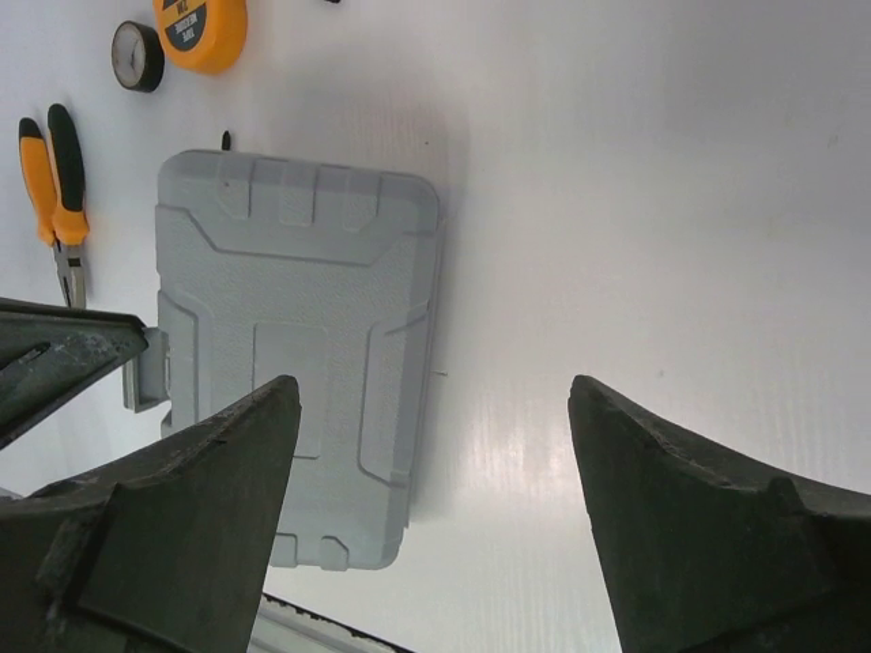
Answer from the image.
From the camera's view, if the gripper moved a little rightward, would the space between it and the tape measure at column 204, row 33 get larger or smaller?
larger
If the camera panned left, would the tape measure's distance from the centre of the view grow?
no
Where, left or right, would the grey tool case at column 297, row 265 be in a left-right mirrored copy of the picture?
right
